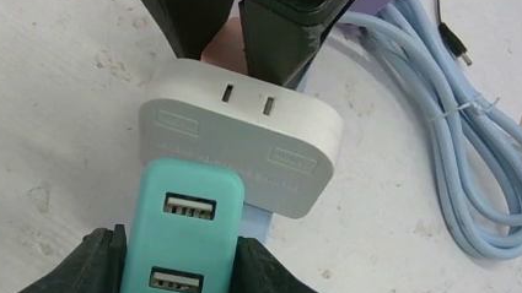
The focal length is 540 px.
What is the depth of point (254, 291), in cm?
10.6
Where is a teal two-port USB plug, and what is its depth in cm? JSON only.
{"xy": [182, 240], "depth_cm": 12.8}
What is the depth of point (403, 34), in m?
0.33
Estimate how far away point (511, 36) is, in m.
0.39
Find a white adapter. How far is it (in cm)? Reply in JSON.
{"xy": [240, 130], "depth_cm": 16.3}
